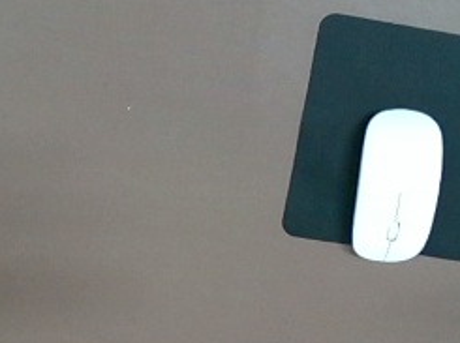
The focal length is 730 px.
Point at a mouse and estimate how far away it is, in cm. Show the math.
Position in the image: (398, 180)
Edges: (388, 260), (408, 110)
Size in pixels = √((408 - 388)² + (260 - 110)²) = 151 px
Actual size ≈ 10.9 cm
Depth = focal length × actual size / size in pixels = 730 × 10.9 / 151 = 52.7 cm
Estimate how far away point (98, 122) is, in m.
0.519
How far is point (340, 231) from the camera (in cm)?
54.3
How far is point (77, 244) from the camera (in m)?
0.539
